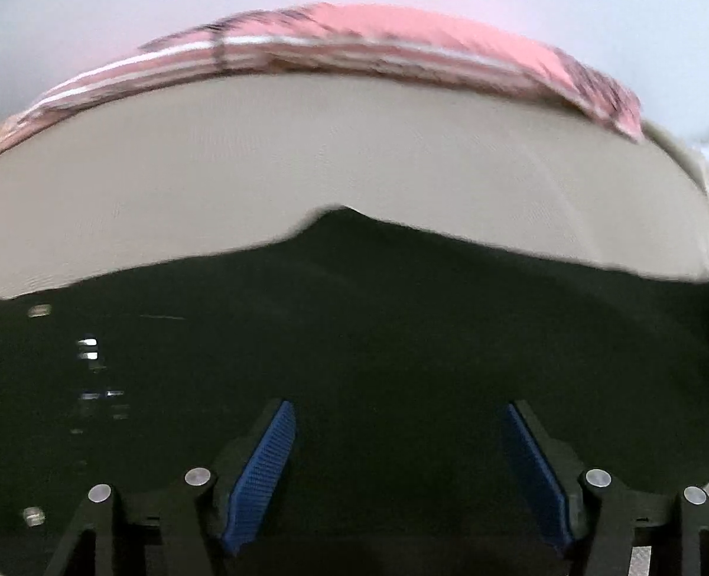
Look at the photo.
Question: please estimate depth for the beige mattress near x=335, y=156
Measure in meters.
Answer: 0.296 m

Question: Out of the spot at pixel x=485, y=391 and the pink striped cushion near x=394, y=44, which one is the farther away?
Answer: the pink striped cushion near x=394, y=44

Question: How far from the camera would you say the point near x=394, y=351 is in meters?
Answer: 0.193 m

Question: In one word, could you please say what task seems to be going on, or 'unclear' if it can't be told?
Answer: Unclear

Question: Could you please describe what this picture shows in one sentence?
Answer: An open gripper with blue pads is positioned over a large dark item that looks like fabric, lying on a beige surface with a pink striped cushion-like item at the far edge.

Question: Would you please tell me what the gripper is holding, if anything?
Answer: Nothing visibly held

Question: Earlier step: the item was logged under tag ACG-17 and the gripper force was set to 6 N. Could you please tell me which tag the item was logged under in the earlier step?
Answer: The item was logged under tag ACG-17.

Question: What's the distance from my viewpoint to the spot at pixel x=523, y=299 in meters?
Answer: 0.223 m

